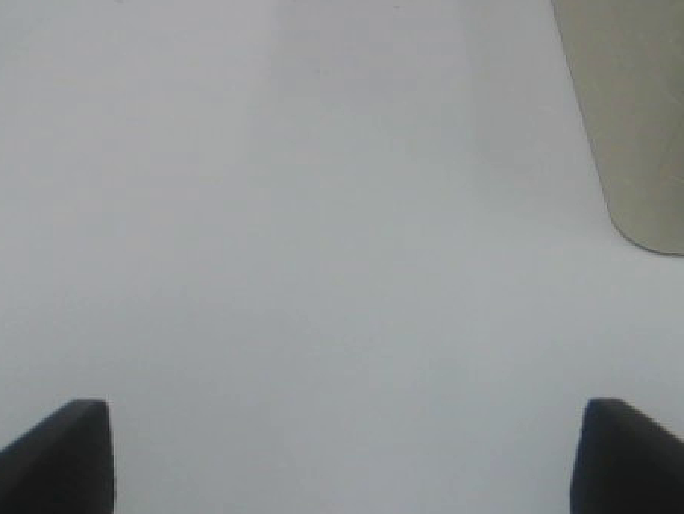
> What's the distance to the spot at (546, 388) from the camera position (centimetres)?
39.7cm.
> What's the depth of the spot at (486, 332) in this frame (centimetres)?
41.8cm.
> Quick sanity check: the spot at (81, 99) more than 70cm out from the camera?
No.
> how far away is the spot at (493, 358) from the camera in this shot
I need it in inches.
16.0in.
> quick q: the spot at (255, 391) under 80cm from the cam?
Yes.
